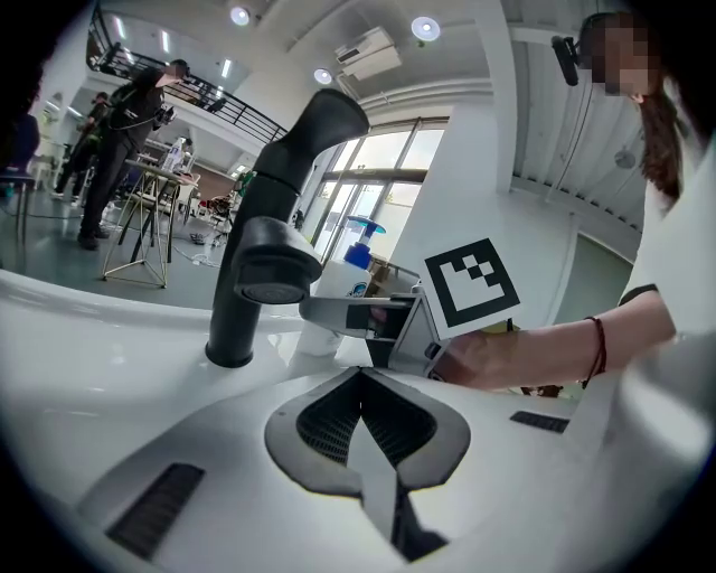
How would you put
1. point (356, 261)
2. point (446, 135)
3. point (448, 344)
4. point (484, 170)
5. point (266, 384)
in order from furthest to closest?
point (446, 135)
point (484, 170)
point (356, 261)
point (266, 384)
point (448, 344)

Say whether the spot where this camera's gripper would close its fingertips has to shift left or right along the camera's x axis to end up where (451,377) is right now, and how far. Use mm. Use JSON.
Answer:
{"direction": "right", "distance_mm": 63}

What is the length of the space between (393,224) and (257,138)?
4.60 m

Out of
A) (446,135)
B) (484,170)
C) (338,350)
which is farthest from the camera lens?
(446,135)

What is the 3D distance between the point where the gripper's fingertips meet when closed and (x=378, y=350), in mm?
47

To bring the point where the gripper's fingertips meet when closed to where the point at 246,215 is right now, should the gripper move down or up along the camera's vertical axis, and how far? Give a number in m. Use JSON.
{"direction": "up", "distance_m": 0.098}

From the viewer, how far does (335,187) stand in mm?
4070

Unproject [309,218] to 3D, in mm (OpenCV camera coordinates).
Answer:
(-1457, -1872, 4598)

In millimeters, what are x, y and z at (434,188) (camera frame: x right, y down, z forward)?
(1176, -1501, 2342)

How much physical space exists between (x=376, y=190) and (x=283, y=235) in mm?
3934

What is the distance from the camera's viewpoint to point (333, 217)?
4.00m

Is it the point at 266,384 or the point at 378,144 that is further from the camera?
the point at 378,144

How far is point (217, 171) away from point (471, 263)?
25.237 feet

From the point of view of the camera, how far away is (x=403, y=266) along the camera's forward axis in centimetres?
253.3

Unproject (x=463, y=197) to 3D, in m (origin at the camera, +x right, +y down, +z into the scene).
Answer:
(1.504, -1.251, 2.079)

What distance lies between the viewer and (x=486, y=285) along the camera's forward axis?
0.10 meters

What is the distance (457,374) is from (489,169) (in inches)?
121.01

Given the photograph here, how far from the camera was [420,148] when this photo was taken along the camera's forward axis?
292.4 cm

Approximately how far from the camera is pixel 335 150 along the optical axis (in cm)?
437.9

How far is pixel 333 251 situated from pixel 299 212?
5.619ft

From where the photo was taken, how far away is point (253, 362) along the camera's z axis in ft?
0.44

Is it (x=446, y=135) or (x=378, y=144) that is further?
(x=378, y=144)

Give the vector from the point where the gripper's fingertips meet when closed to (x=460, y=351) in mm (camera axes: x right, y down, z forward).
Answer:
(67, -2, 1)

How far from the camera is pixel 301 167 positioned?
0.10m

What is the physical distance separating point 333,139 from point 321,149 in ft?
0.05

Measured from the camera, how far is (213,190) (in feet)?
15.00

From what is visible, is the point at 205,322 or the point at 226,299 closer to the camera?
the point at 226,299
